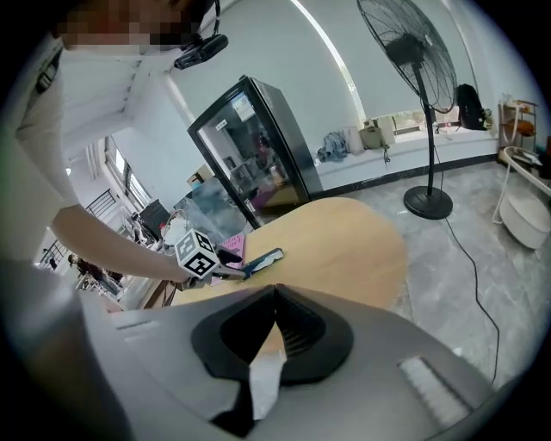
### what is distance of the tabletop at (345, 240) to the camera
0.348 meters

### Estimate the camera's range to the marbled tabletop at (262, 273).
I can't find the marbled tabletop in this picture.

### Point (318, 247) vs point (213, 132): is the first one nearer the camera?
Yes

